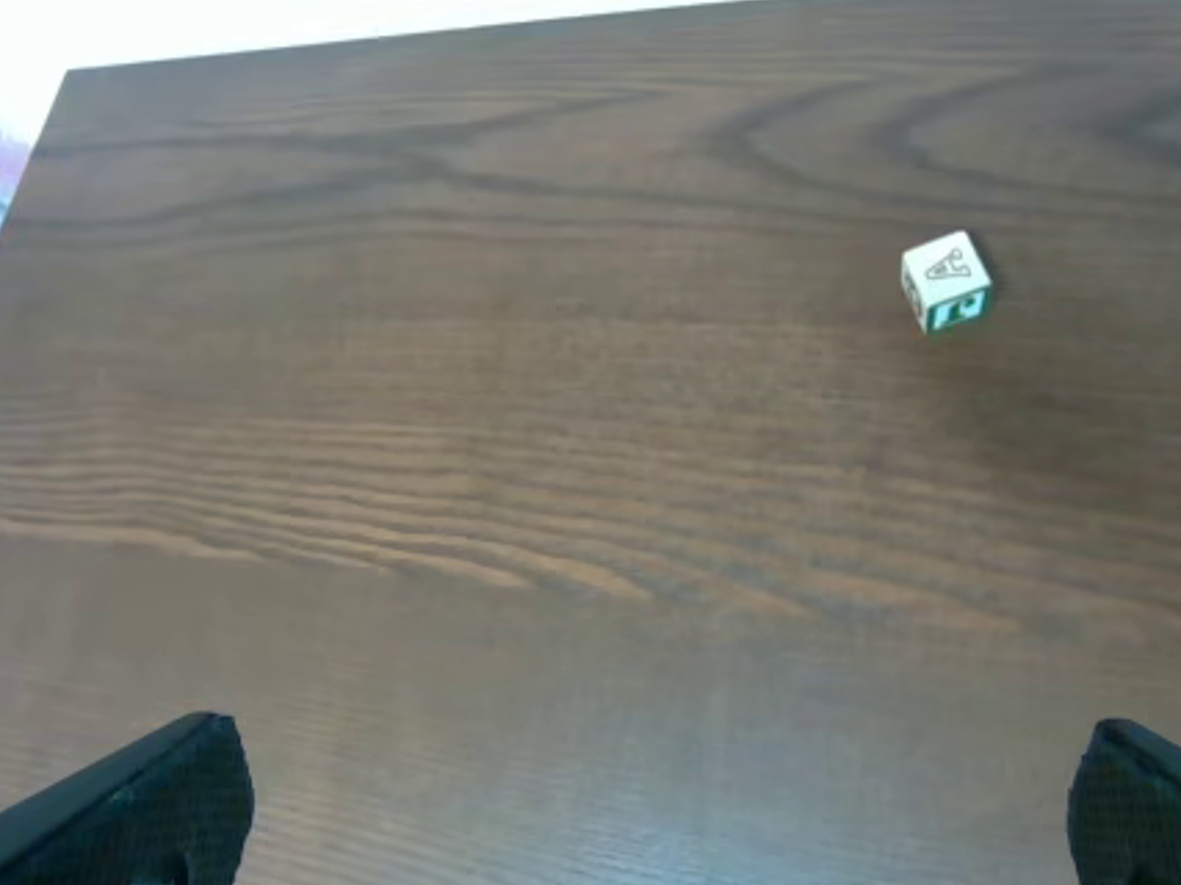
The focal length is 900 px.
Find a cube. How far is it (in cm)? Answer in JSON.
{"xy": [950, 283], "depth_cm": 39.7}
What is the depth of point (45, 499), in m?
0.533
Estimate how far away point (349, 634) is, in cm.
45.0
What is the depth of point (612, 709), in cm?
40.3
